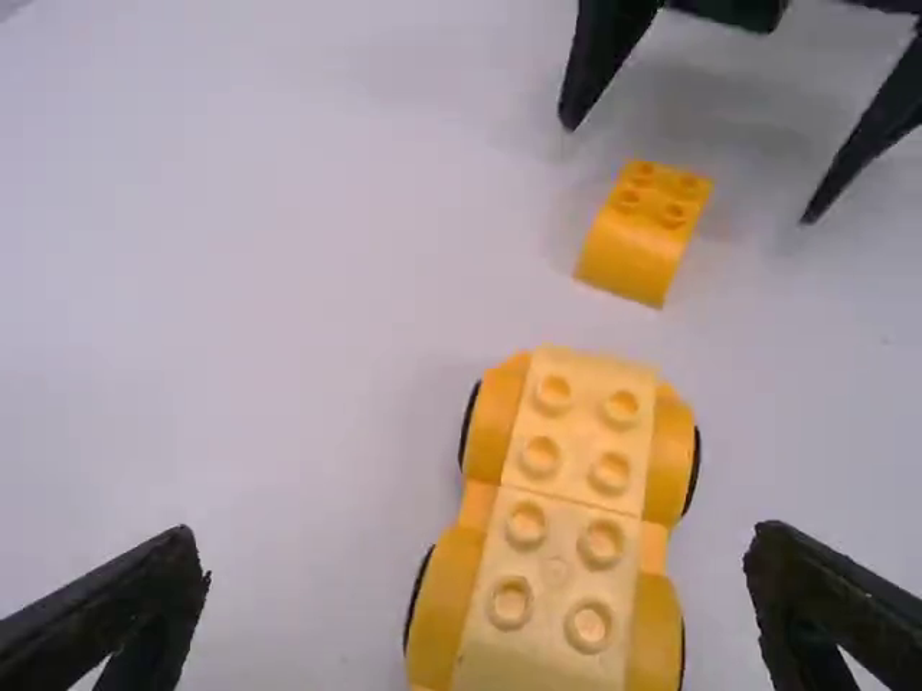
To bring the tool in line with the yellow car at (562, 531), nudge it right.
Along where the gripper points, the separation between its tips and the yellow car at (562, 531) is 0.8 inches.
